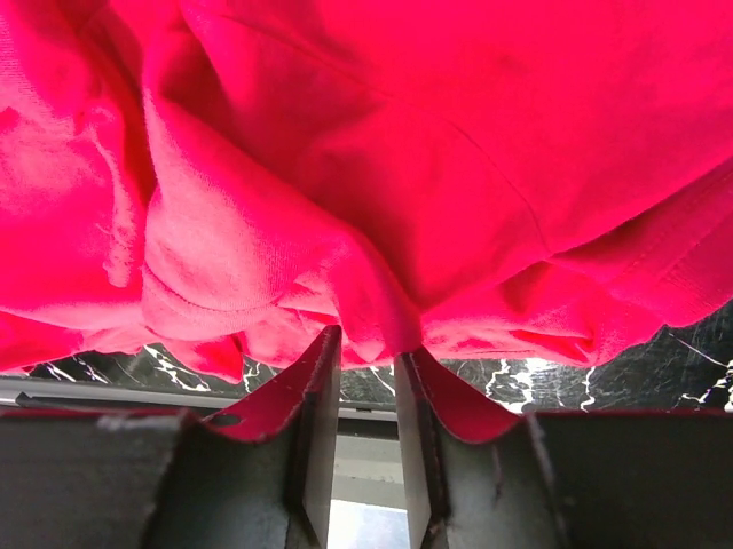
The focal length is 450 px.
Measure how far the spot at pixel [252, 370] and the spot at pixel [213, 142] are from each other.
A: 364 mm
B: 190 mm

B

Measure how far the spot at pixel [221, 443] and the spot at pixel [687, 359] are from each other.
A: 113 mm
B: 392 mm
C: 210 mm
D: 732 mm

C

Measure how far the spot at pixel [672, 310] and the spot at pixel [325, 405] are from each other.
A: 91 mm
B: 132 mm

A

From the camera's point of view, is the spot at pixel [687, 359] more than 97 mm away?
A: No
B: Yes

B

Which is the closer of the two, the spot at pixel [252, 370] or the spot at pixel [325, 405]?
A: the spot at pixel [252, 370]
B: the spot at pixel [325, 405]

B

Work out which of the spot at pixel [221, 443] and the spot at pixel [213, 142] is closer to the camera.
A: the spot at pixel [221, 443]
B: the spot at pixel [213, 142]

A

